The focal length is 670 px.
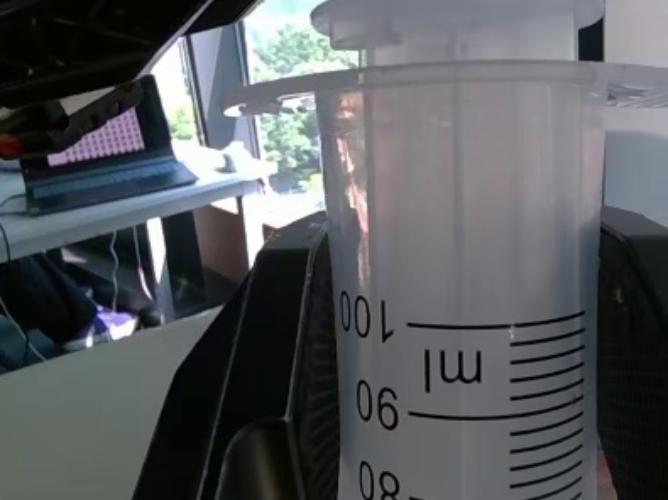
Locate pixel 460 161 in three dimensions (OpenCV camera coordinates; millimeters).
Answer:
(14, -10, 74)

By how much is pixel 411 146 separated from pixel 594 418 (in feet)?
0.136

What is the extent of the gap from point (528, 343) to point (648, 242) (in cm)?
1.9

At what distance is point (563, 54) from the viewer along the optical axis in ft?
0.256

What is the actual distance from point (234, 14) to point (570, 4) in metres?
0.103

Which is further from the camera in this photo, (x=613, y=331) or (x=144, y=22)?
(x=144, y=22)

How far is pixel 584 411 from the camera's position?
0.267 feet

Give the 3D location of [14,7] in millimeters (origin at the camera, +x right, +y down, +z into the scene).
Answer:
(-67, -51, 140)

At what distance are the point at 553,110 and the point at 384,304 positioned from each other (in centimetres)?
3.0

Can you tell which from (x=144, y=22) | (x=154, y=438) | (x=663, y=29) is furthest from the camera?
(x=663, y=29)

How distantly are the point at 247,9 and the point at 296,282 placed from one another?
0.338ft

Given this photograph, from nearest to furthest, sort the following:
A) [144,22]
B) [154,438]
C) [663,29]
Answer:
[154,438]
[144,22]
[663,29]

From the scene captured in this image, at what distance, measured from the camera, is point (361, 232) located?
0.081m

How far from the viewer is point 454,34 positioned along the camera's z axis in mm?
77

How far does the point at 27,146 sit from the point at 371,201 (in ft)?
0.424

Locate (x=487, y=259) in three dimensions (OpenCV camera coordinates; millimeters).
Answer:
(18, 1, 76)

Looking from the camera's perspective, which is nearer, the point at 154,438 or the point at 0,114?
the point at 154,438

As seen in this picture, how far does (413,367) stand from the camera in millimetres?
79

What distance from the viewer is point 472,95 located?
7.2 centimetres

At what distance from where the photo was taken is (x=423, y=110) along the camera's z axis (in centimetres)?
7.4

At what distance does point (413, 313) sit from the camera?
7.9 centimetres

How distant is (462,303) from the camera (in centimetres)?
7.7

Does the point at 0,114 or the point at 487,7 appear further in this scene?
the point at 0,114
